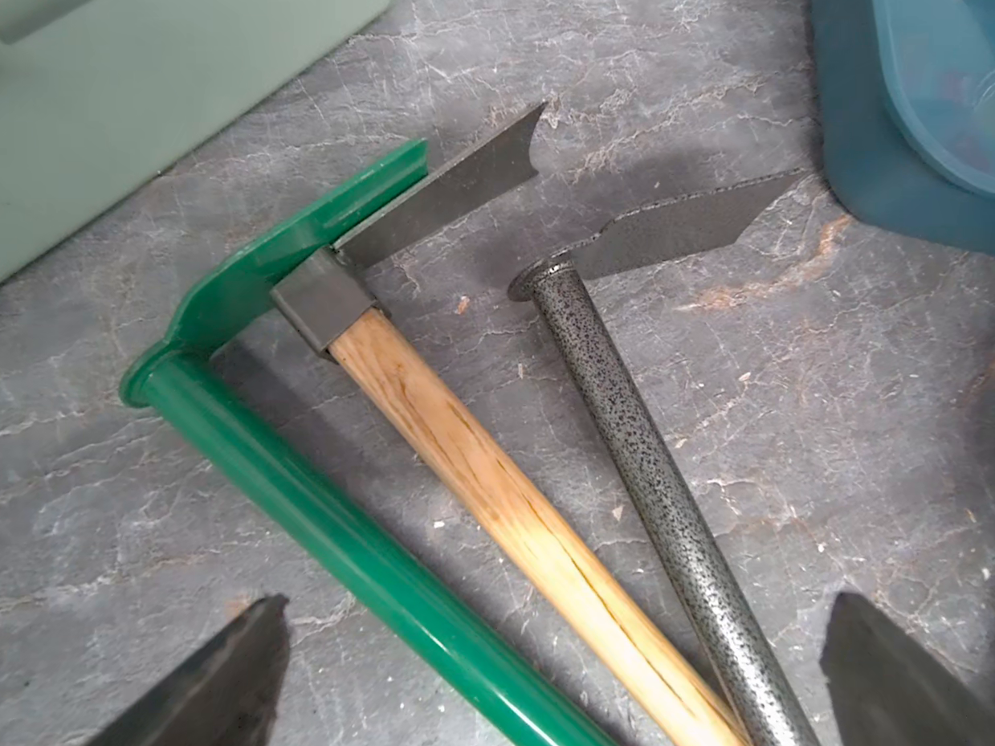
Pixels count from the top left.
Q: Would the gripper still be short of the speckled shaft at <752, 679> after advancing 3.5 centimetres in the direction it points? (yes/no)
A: yes
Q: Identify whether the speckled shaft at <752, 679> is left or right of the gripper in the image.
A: Right, no doubt.
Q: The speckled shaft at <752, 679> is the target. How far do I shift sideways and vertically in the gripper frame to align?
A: Move the gripper 7.1 centimetres right and 10.0 centimetres down.
